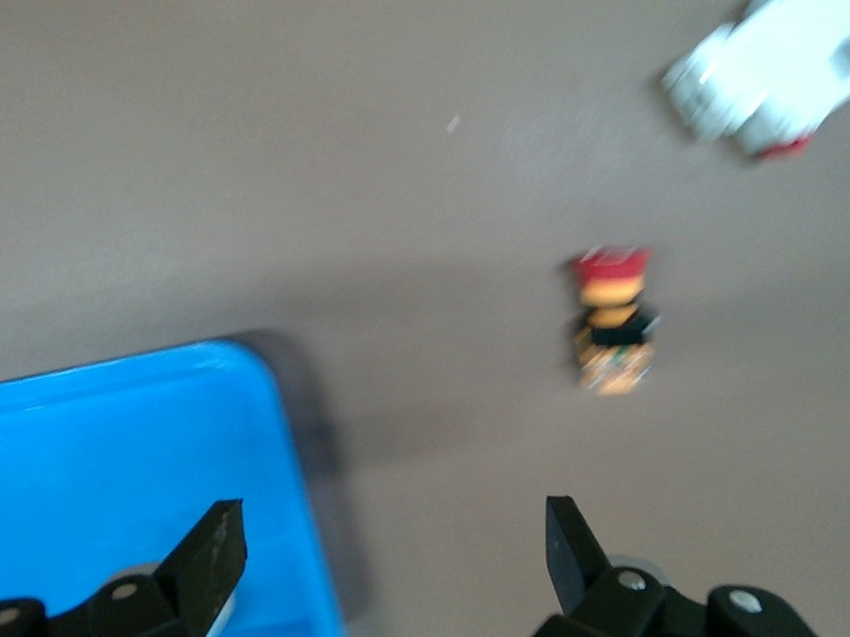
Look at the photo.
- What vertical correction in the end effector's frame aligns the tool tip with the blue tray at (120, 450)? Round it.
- Move 5 cm down.
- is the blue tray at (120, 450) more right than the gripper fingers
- no
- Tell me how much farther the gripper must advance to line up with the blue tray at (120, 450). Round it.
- Roughly 18 cm ahead of the tips.
